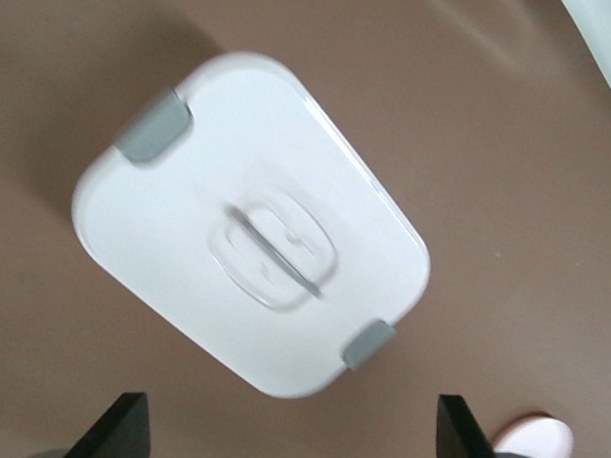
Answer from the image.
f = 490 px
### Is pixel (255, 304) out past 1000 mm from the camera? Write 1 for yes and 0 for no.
0

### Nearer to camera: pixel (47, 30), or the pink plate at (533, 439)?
Pixel (47, 30).

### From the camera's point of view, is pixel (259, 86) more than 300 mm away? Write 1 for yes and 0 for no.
1

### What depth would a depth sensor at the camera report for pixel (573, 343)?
Around 848 mm.

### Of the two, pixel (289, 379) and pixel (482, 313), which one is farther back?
Pixel (482, 313).

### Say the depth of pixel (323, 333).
Around 512 mm.

